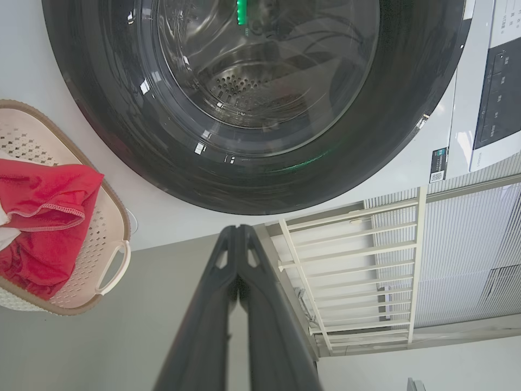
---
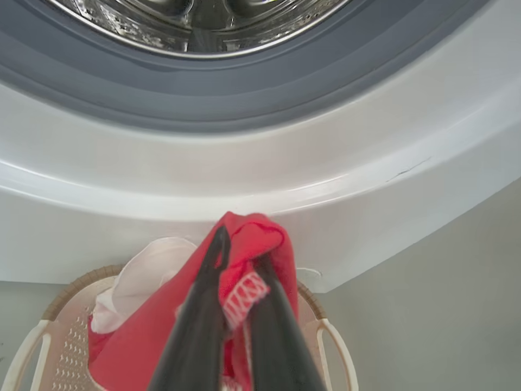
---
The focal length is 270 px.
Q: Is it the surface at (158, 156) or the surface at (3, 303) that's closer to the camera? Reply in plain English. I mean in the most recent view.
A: The surface at (158, 156) is closer.
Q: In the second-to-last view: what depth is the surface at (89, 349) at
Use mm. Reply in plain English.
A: 496 mm.
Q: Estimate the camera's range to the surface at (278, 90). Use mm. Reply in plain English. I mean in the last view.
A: Somewhere near 189 mm.
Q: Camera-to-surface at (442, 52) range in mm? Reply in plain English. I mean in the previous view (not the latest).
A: The surface at (442, 52) sits about 314 mm away.
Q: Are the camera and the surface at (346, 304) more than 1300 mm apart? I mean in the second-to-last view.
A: Yes
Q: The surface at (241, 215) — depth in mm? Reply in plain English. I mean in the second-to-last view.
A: Maybe 466 mm.
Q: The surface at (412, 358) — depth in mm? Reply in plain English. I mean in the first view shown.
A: The depth is 2456 mm.
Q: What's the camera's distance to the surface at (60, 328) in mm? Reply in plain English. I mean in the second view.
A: It's roughly 222 mm from the lens.
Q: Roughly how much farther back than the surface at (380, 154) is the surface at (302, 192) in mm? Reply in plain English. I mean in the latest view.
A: By about 35 mm.
